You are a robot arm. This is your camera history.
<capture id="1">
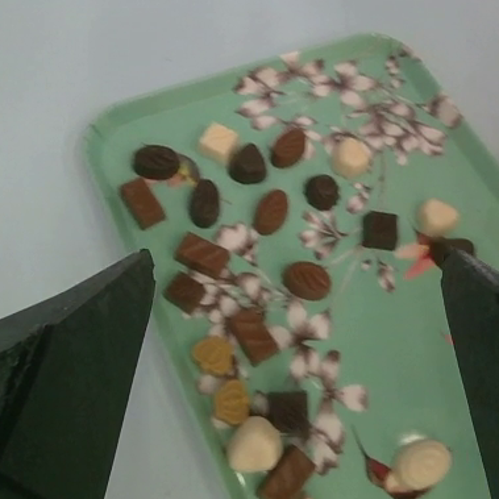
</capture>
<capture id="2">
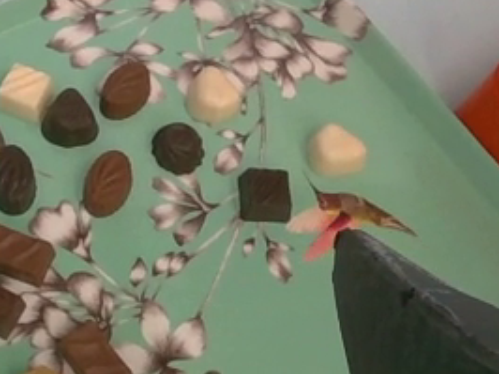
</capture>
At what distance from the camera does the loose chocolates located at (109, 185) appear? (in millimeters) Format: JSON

{"value_mm": 383}

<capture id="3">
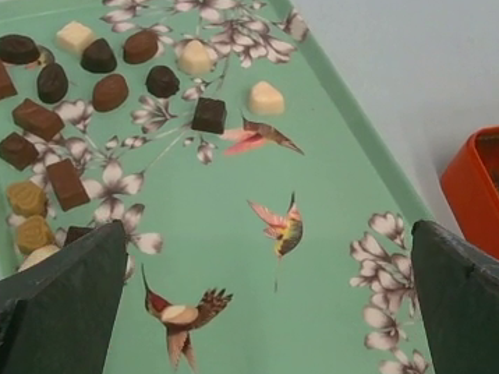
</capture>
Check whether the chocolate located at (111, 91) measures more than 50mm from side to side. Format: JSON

{"value": false}

